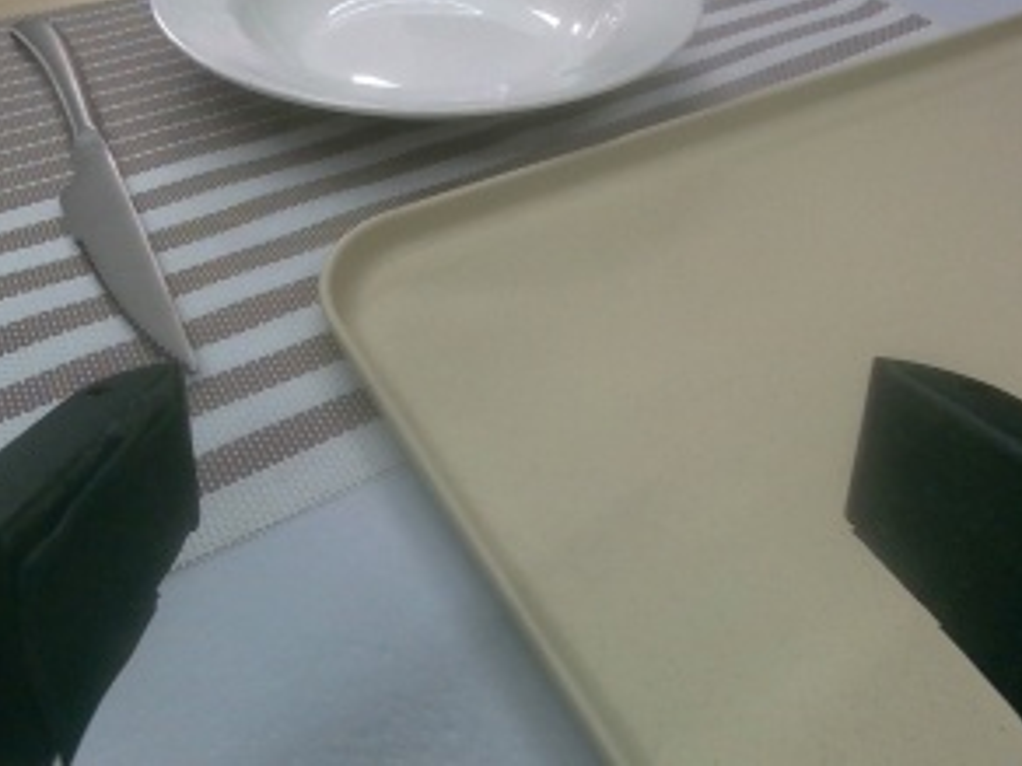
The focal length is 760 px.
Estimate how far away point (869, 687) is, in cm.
15.0
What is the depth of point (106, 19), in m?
0.34
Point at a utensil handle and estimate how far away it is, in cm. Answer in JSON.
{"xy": [33, 33], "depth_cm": 31.6}
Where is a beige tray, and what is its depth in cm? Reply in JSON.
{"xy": [614, 320], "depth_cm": 21.4}
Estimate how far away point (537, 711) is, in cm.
14.6
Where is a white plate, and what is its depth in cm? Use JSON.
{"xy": [390, 22], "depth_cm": 32.9}
